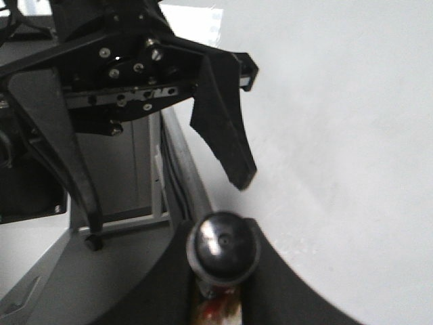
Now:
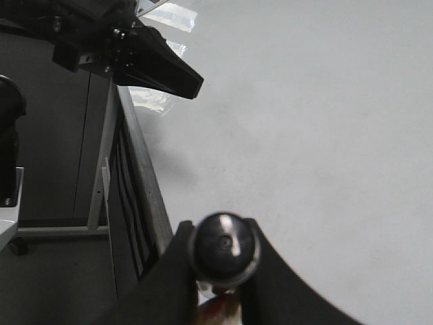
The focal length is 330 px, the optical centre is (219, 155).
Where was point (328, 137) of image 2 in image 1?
[387, 79]
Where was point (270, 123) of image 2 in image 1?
[312, 77]
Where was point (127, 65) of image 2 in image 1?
moved
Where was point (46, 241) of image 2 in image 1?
[119, 233]
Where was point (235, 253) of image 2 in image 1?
moved
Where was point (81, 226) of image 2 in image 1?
[147, 215]
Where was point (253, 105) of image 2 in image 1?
[289, 61]
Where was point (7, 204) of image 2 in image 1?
[57, 212]
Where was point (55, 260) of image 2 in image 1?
[129, 249]
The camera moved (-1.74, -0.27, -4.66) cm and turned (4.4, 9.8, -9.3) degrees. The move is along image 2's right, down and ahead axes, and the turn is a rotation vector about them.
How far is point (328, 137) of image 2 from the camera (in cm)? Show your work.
In image 1: (387, 79)
Lens distortion: small
With the camera's turn undone = (387, 79) rotated by (-4.4, -9.8, 9.3) degrees = (327, 131)
Shift in y = 131 - 137 = -6 px, too small to triangulate
Depth by eye: about 36.1 cm
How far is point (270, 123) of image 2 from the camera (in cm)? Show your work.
In image 1: (312, 77)
Lens distortion: small
With the camera's turn undone = (312, 77) rotated by (-4.4, -9.8, 9.3) degrees = (261, 116)
Shift in x = 261 - 270 = -9 px, too small to triangulate
Depth by eye: about 41.2 cm
